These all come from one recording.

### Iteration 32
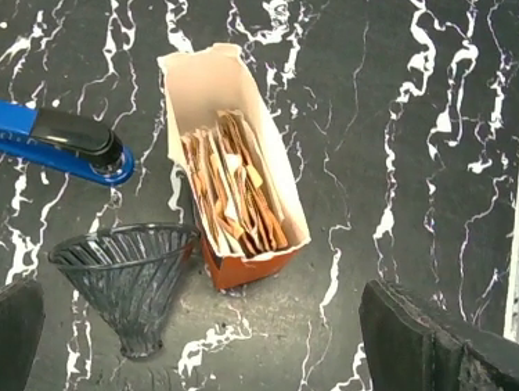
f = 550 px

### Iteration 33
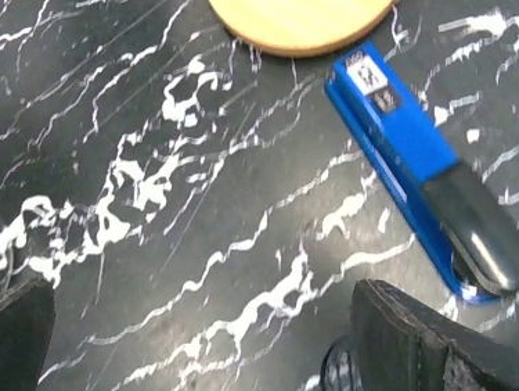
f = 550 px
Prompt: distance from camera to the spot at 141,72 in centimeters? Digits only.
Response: 34.5

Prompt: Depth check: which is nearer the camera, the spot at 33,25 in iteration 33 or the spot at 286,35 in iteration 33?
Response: spot at 286,35 in iteration 33

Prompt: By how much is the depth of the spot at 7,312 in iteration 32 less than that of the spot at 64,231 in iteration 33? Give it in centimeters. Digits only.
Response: 21.9

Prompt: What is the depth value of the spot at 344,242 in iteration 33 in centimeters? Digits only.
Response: 31.3

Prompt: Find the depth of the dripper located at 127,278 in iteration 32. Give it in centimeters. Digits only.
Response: 34.4

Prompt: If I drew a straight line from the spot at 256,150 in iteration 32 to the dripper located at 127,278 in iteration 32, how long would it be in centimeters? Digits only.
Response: 11.7

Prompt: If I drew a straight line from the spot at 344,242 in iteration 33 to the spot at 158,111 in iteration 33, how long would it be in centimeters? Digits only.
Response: 13.9

